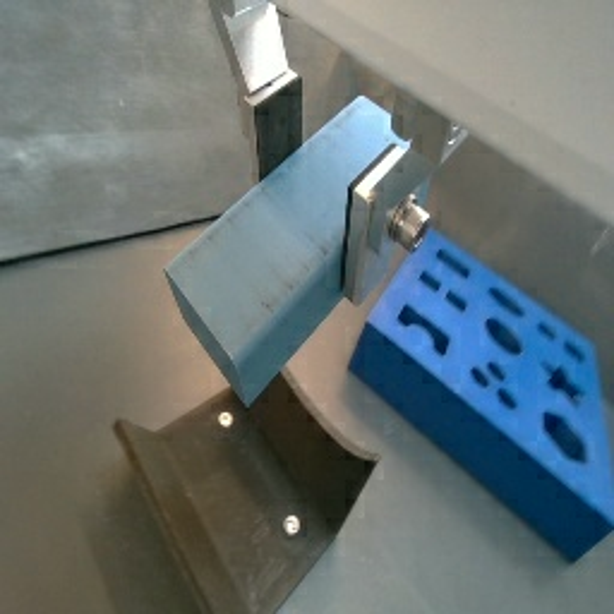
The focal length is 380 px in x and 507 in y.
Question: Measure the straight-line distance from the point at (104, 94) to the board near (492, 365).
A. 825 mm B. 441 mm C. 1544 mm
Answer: B.

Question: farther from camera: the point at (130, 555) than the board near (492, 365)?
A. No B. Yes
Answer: A.

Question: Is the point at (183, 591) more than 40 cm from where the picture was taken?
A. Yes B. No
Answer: B.

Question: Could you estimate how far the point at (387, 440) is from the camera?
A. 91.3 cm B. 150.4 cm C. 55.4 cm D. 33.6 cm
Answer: D.

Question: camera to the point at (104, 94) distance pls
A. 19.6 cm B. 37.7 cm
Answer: B.

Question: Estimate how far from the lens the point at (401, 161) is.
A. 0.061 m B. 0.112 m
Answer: B.

